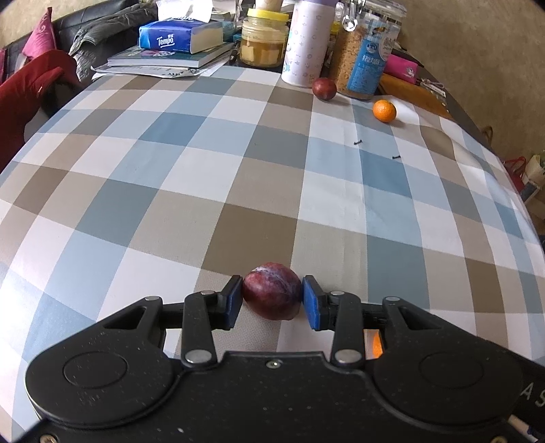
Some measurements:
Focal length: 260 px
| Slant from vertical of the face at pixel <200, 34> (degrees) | 3 |
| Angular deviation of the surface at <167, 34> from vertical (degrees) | 8 |
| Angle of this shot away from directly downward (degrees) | 36 |
